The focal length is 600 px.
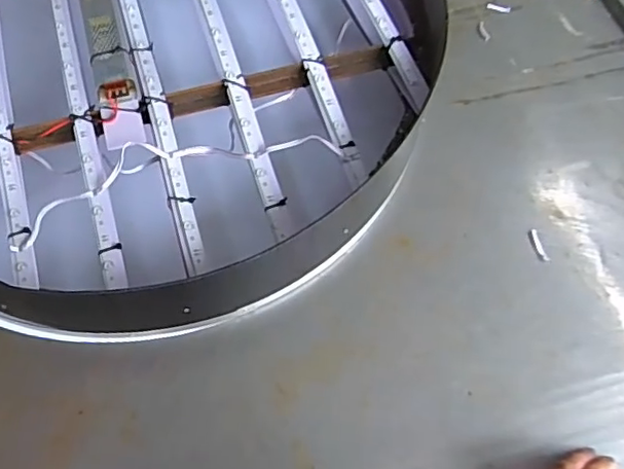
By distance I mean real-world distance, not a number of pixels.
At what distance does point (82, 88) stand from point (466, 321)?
0.59m

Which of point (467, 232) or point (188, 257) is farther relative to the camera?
point (467, 232)

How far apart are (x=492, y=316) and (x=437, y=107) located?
357 millimetres

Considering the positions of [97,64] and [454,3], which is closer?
[97,64]

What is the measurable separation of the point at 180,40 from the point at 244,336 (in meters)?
0.58

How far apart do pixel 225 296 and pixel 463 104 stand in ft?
1.67

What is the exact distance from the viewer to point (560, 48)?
3.527ft

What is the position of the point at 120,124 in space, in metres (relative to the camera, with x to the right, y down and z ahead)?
(-0.257, -0.146, 0.775)

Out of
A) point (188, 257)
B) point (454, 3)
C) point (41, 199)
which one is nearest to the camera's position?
point (188, 257)

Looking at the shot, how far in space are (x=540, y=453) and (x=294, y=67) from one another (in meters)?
0.58

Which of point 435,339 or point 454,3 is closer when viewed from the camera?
point 435,339

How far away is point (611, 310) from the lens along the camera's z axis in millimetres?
827

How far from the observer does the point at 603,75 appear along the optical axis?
105.8 centimetres

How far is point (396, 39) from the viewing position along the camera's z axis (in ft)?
2.88

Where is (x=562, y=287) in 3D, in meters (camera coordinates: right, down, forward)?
(0.317, 0.067, 0.828)

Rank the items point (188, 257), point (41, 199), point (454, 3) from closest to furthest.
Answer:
point (188, 257), point (41, 199), point (454, 3)

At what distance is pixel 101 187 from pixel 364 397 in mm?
414

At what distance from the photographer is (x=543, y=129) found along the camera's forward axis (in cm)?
98.1

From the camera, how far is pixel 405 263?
0.81 meters

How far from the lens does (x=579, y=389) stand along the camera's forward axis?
787mm

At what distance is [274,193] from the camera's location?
0.77 metres

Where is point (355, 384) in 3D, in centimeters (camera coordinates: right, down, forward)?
(4.7, 17.7, 73.3)

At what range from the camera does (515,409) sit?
2.510 feet
